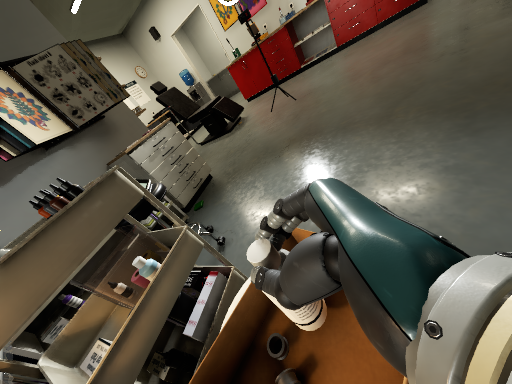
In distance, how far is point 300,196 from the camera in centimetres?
14.9

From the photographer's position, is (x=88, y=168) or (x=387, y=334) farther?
(x=88, y=168)

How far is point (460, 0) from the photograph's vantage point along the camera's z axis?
7.111ft

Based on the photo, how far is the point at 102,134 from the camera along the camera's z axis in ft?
5.77

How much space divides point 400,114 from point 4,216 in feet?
8.81

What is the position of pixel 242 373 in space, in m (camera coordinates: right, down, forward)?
(-0.018, 0.245, 0.260)

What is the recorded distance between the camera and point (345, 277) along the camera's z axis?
0.08m

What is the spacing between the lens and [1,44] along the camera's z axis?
4.460ft

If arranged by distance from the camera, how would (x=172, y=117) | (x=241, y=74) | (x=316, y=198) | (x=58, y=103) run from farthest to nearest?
(x=172, y=117)
(x=241, y=74)
(x=58, y=103)
(x=316, y=198)

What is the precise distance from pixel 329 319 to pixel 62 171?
2.06 metres

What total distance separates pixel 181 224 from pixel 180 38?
27.267 feet

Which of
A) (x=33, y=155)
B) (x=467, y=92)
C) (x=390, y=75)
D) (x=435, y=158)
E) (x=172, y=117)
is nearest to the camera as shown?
(x=435, y=158)

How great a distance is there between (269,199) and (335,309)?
1133 millimetres

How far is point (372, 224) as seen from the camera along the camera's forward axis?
8.0 centimetres

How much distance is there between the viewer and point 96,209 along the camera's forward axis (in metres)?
0.43

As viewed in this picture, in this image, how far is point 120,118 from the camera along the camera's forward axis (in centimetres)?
190.4

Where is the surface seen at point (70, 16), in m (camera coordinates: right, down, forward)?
(-3.258, -3.082, 3.382)

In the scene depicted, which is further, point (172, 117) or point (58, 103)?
point (172, 117)

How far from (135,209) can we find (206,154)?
7.877 feet

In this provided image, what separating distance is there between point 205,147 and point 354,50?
9.534 feet

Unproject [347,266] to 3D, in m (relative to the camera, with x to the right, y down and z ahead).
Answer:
(0.036, 0.030, 0.076)

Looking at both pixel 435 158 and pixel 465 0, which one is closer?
pixel 435 158

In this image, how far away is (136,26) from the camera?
4741mm
